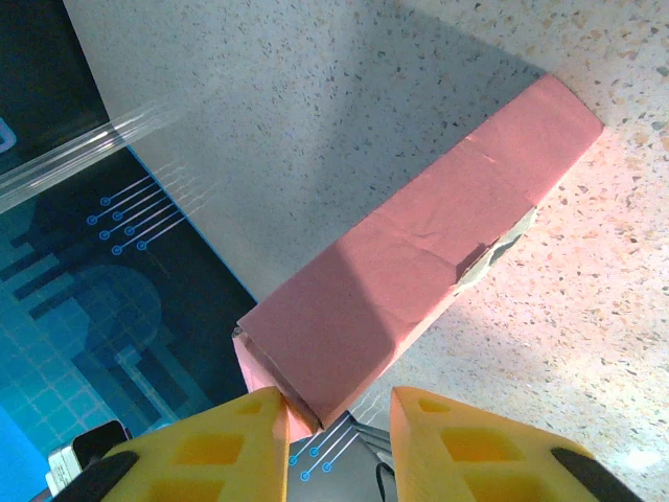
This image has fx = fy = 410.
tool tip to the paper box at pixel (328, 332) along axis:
0.5 centimeters
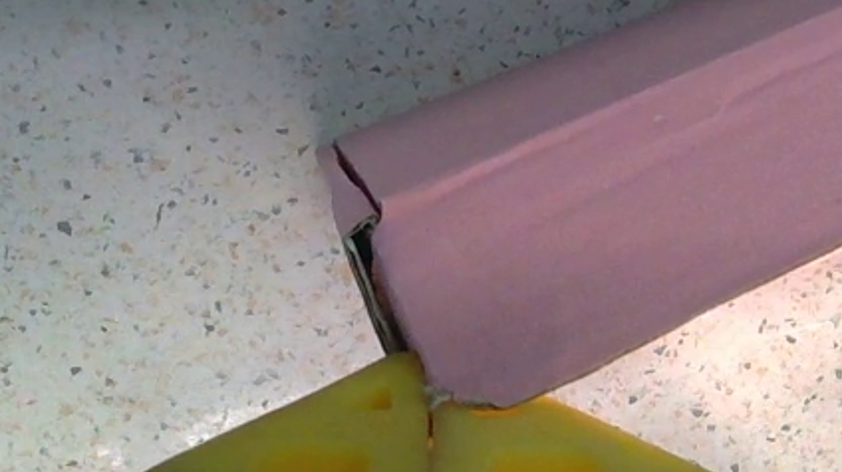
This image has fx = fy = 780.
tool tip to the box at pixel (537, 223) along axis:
0.7 centimeters
